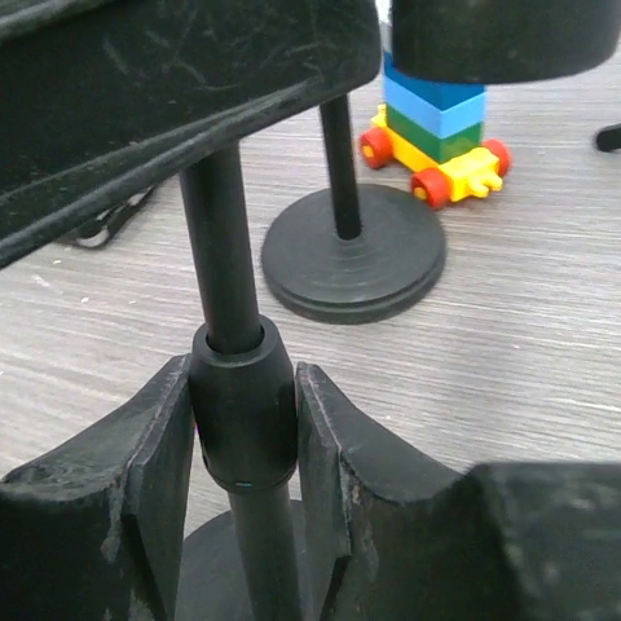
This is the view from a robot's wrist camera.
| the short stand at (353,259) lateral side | right |
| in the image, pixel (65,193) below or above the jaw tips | above |
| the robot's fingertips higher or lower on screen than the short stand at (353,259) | lower |
